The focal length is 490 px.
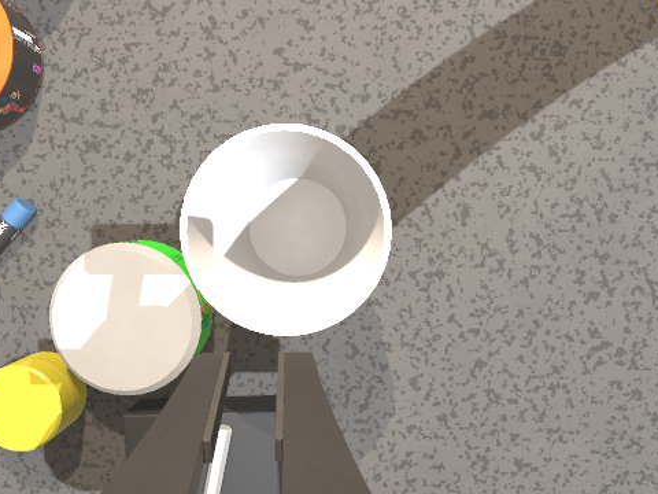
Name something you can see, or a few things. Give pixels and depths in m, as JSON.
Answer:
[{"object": "cup", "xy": [285, 229], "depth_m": 0.292}, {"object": "can", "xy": [129, 317], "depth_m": 0.264}, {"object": "cylinder", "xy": [29, 401], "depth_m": 0.270}, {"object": "hex key", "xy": [220, 461], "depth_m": 0.268}]

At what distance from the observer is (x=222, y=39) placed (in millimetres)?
289

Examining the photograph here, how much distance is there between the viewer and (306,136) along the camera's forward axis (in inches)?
8.36

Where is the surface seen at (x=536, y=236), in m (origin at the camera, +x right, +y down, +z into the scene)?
(0.122, -0.006, 0.296)

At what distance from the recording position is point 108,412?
0.303 meters

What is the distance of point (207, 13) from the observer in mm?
288

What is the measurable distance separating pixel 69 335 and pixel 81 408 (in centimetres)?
6.1

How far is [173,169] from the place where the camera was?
0.294 m

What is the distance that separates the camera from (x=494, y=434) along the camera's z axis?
30.3cm

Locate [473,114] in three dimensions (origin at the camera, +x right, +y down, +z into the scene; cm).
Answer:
(8.4, -7.7, 29.2)

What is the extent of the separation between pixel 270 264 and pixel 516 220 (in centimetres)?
14.7

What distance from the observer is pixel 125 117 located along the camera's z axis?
11.50 inches

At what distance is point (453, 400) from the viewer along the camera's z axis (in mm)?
302

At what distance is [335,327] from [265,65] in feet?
0.529

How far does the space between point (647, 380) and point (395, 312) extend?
15.5 cm
